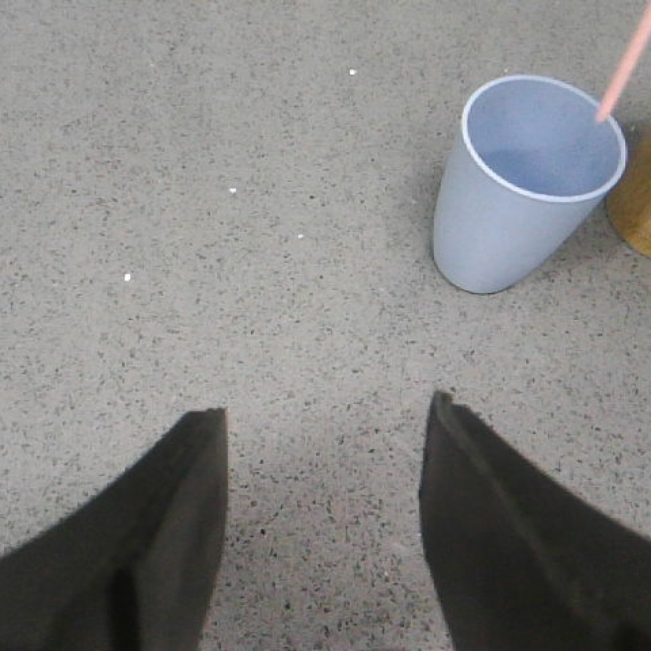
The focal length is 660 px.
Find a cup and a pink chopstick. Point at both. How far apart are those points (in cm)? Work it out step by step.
Cup: at (533, 163), depth ≈ 36.7 cm
Pink chopstick: at (627, 61), depth ≈ 28.6 cm
Offset across the image ≈ 3.1 cm
Depth offset = 36.7 − 28.6 = 8.1 cm
Distance = √(offset across the image² + depth offset²) = √(3.1² + 8.1²) = 8.7 cm
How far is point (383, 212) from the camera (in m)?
0.41
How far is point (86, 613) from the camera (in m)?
0.06
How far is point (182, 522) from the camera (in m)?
0.09
